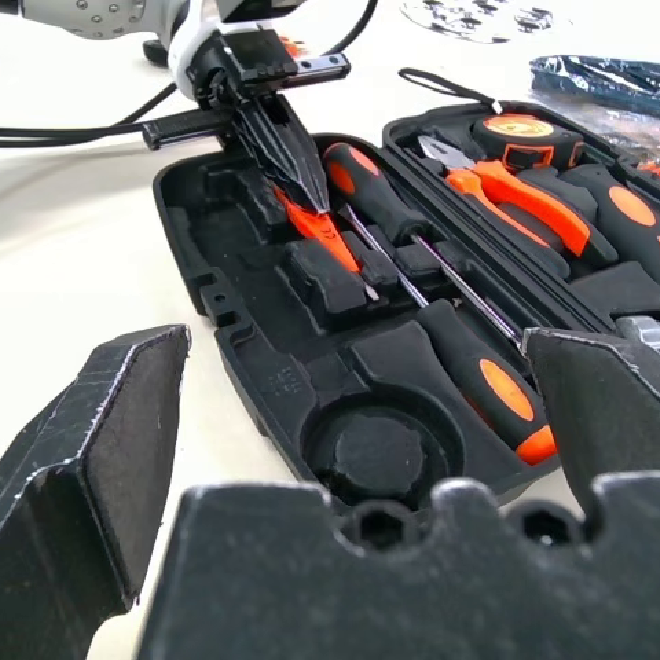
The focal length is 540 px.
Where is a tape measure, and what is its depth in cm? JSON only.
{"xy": [523, 140], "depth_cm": 33.6}
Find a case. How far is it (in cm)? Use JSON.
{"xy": [336, 370], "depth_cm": 22.0}
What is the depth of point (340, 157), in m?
0.31
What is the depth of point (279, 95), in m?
0.29
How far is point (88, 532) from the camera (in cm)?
6.1
